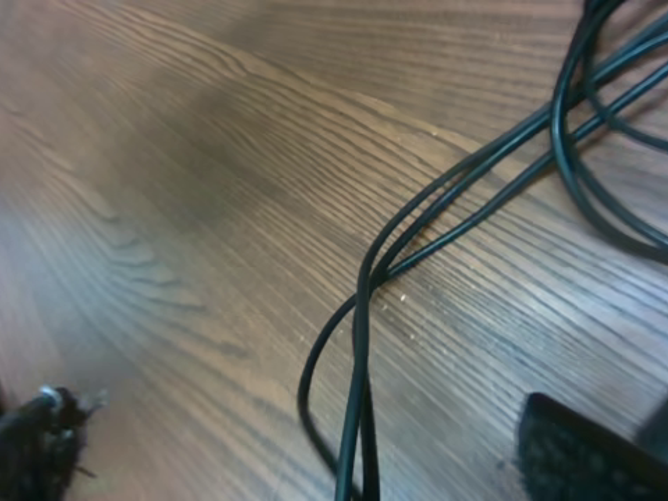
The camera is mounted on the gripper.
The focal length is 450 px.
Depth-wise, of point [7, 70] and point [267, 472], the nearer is point [267, 472].
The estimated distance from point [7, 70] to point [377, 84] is 54.0cm.
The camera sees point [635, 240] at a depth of 18.6cm.
